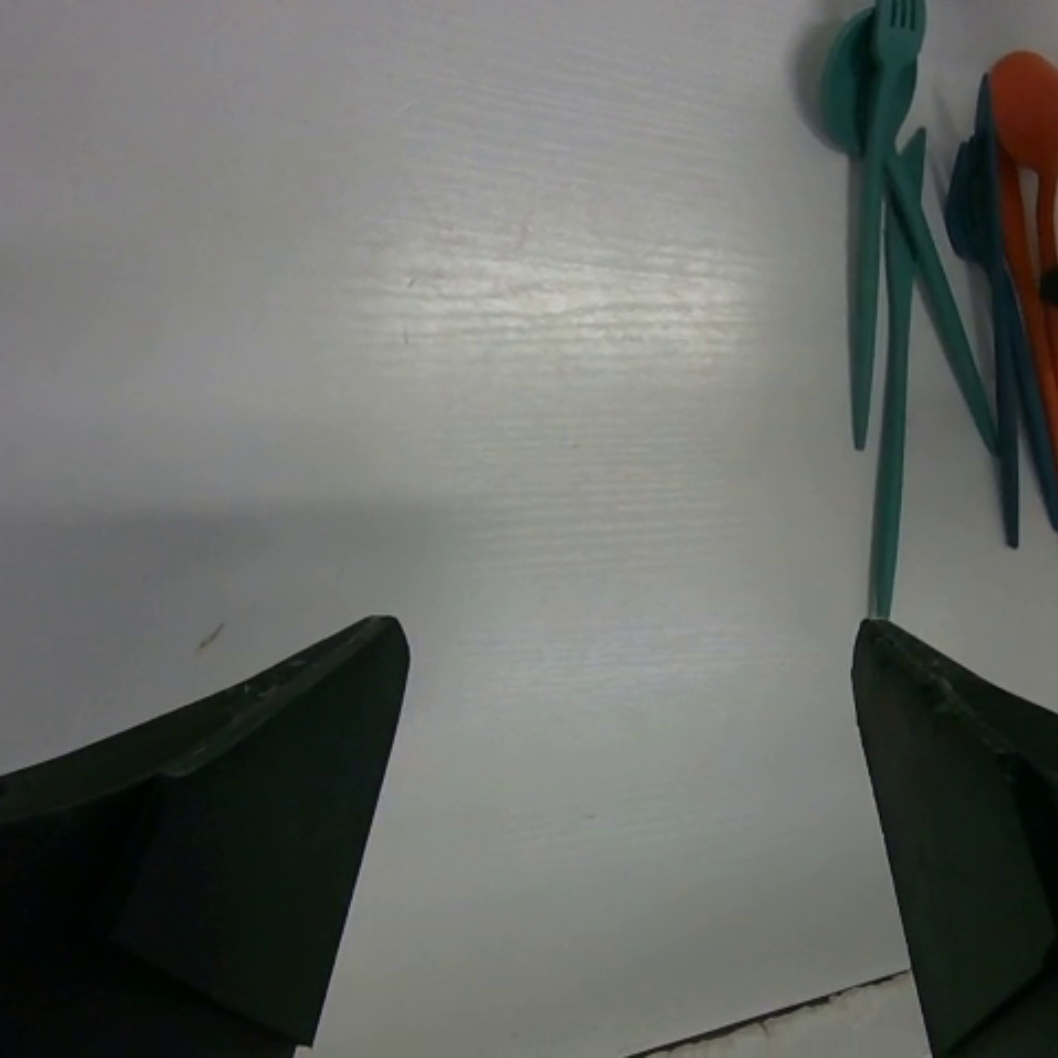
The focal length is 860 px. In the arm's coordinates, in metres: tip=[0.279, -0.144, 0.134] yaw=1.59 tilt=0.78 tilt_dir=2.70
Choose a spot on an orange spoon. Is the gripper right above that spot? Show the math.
Orange spoon: pixel (1037, 120)
Going straight down, the gripper lands at: (463, 513)
Offset right in the image ≈ 0.219 m
Offset up in the image ≈ 0.136 m
Image right, in the arm's axes = (cos(yaw), sin(yaw)) = (cos(1.59), sin(1.59)) = (-0.019, 1.000)
Image up, in the arm's axes = (-sin(yaw), cos(yaw)) = (-1.000, -0.019)
Move = offset right · image right + offset up · image up = 0.219 · (-0.019, 1.000) + 0.136 · (-1.000, -0.019) = (-0.140, 0.216) m
Goal = tip + move = (0.279, -0.144) + (-0.140, 0.216) = (0.139, 0.072) m
Distance to move = √((-0.140)² + 0.216²) = 0.257 m
Lined up (within 0.02 m)? 0.257 ≥ 0.02, so no
